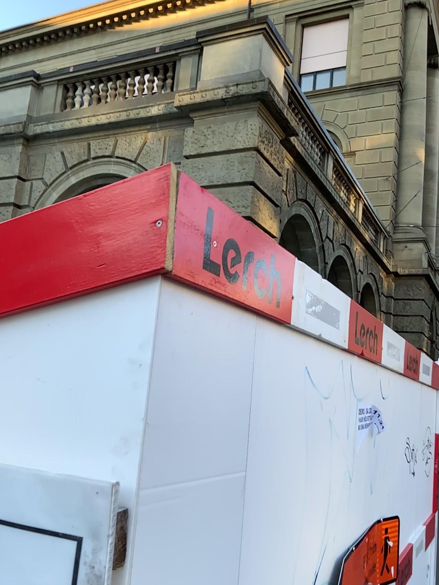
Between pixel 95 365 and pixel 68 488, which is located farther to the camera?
pixel 95 365

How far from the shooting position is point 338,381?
1.66 meters

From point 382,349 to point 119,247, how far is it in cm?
158

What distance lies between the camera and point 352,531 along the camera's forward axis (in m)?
1.81

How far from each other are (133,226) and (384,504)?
76.5 inches

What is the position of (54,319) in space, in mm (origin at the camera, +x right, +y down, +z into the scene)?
(-244, 39, 854)

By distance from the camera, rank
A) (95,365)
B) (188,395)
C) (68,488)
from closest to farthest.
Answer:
1. (68,488)
2. (95,365)
3. (188,395)

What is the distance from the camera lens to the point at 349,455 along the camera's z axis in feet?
5.76

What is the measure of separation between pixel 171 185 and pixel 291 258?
0.51 metres

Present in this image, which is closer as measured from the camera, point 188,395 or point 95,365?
point 95,365

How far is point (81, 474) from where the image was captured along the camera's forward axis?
745 mm

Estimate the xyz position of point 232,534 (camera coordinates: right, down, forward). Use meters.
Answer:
(0.02, 0.42, 1.01)

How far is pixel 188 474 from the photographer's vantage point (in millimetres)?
871

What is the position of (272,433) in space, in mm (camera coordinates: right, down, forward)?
(109, 289, 1188)

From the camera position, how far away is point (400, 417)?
8.26 ft

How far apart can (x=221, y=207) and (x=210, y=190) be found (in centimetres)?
68

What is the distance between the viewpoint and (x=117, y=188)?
846 mm

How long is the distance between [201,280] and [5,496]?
1.33ft

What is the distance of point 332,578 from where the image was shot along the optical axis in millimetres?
1594

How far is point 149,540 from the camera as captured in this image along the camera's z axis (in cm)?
78

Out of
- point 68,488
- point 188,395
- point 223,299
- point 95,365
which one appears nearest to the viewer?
point 68,488

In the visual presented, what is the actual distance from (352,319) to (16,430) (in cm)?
115

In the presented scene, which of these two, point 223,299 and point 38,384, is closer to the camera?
point 38,384
